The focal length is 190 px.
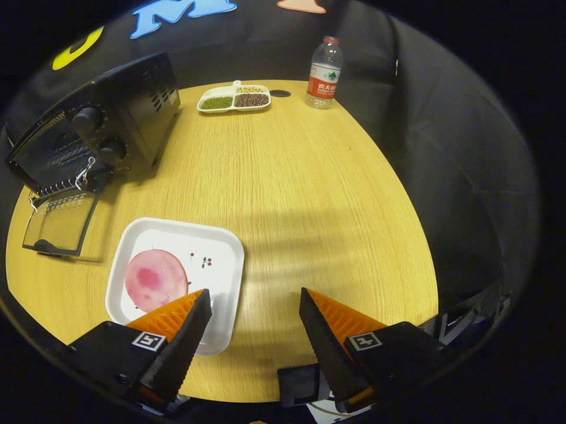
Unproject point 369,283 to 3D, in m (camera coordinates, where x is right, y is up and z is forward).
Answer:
(0.091, -0.083, 0.168)

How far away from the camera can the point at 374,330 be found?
7.5 centimetres

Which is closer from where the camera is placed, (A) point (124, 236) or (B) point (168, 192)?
(A) point (124, 236)

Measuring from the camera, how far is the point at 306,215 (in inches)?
8.35

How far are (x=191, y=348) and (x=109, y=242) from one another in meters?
0.198

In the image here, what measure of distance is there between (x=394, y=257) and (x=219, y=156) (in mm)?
285

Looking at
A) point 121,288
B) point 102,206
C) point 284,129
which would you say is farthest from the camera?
point 284,129

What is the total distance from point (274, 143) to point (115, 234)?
11.07 inches

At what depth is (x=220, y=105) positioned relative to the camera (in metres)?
0.328

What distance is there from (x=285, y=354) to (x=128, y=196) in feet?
0.994

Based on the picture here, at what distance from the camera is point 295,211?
214 mm

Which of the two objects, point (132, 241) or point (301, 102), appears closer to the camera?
point (132, 241)

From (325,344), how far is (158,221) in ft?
0.680

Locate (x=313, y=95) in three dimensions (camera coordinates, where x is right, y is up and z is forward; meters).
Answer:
(0.079, 0.300, 0.344)

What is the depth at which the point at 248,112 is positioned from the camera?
345 millimetres

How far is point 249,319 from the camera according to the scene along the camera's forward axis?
0.466ft

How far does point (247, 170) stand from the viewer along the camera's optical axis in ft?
0.814

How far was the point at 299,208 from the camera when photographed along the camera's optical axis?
0.712 ft

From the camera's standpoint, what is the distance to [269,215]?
0.683 ft

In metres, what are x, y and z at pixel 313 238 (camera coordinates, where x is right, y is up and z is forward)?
(0.033, -0.031, 0.195)

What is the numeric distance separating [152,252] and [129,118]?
0.610 ft

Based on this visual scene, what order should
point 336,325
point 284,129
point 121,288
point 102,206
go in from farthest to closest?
1. point 284,129
2. point 102,206
3. point 121,288
4. point 336,325

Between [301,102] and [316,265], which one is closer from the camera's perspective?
[316,265]
